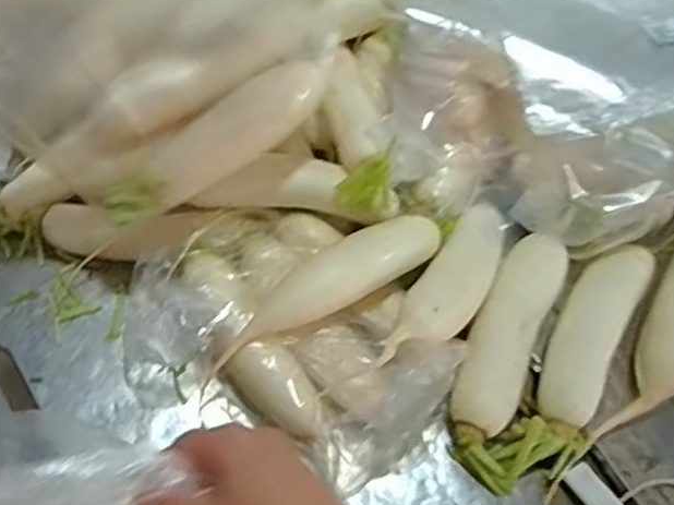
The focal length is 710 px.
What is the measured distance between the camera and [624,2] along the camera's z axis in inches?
31.54

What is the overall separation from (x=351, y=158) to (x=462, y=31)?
0.17 meters

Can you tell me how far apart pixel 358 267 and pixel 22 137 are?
0.42 metres

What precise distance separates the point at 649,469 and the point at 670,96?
34.0 centimetres

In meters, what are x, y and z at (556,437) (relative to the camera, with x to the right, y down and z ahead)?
(0.183, 0.163, 0.688)

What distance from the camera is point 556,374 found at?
729mm

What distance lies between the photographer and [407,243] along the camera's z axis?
2.343 feet

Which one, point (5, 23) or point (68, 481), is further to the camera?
point (5, 23)

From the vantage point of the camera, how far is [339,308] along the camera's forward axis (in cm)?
67.5

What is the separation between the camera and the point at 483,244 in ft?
2.44

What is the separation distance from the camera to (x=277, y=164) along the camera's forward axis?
74.5 cm

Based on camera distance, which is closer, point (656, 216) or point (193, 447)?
point (193, 447)

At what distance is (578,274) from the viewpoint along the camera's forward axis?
0.78 metres

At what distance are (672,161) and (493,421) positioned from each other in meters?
0.29

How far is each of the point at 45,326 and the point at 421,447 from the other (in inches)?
15.61

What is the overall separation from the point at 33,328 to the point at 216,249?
217 millimetres

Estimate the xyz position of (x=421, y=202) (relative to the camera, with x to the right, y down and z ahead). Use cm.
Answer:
(8.2, -5.4, 80.0)

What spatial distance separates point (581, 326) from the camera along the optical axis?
0.75 metres

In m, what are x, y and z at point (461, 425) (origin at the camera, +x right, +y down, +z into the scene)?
(0.106, 0.158, 0.693)

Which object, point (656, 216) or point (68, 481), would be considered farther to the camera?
point (656, 216)

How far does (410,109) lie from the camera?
0.79 meters
